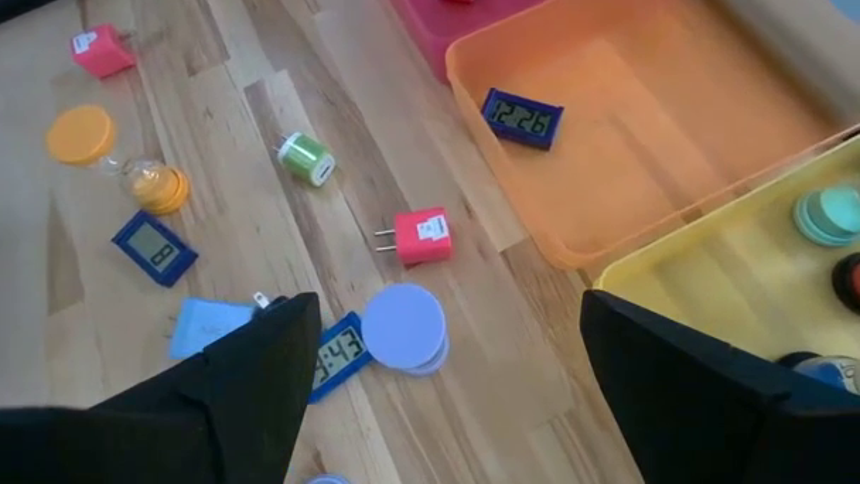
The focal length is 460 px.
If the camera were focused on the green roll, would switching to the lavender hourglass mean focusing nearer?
Yes

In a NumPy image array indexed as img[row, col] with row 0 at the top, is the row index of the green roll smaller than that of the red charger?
Yes

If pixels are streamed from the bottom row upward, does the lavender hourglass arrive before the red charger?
Yes

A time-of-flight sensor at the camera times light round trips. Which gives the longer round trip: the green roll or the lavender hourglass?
The green roll

